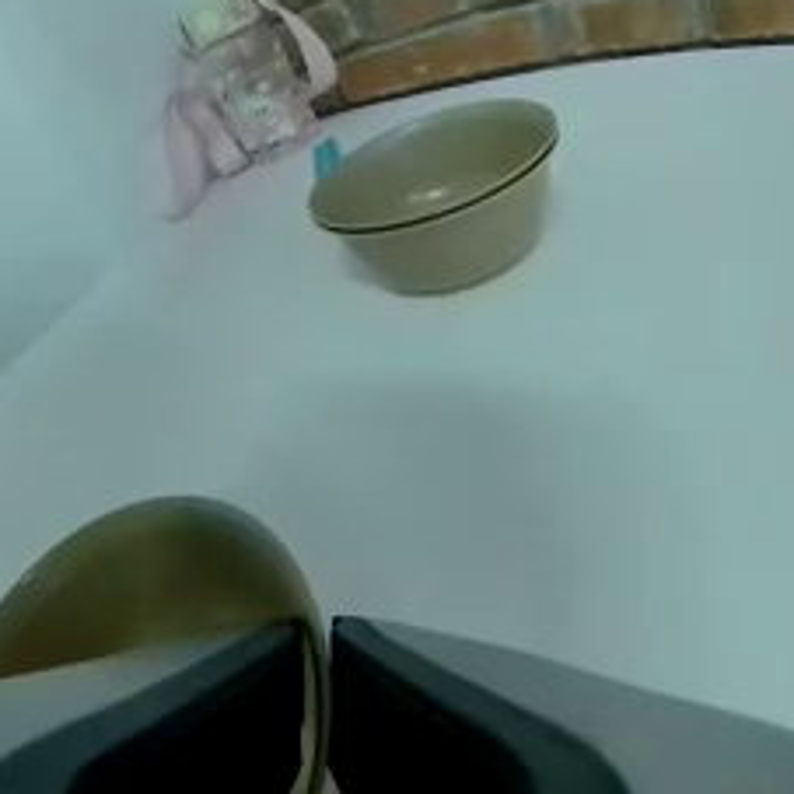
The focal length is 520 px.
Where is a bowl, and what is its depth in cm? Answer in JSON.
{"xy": [424, 173], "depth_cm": 27.5}
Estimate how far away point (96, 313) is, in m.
0.440
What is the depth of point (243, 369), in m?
0.272
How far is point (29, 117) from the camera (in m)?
0.442
